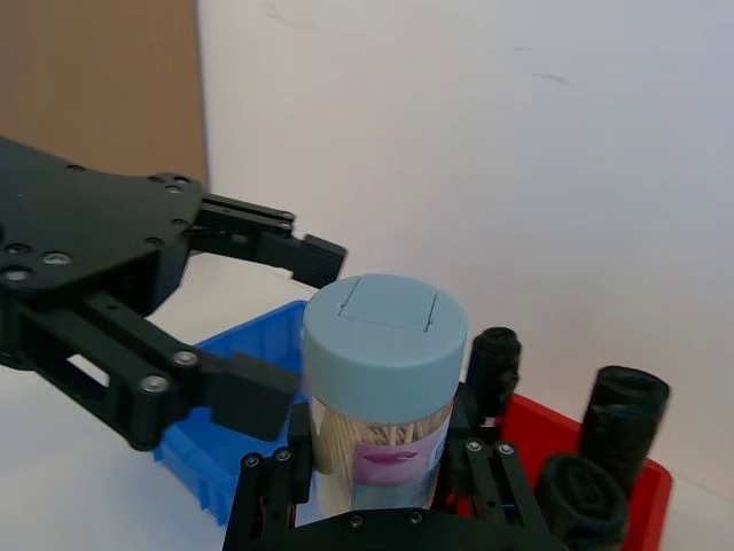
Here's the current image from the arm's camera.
<question>Can you tell how much farther the camera is from point column 624, row 312 than from point column 704, row 47? Use cm. Round it.</question>
<answer>Point column 624, row 312 is farther by 9 cm.</answer>
<question>Distance of point column 572, row 214 from the lens? Use cm. Round it.</question>
<answer>Roughly 44 cm.</answer>
<question>Camera distance of point column 98, row 452? Use cm. Round it.</question>
<answer>The camera is 42 cm from point column 98, row 452.</answer>
<question>whats closer to the camera point column 61, row 527 or point column 225, row 177</question>
<answer>Should be point column 61, row 527.</answer>
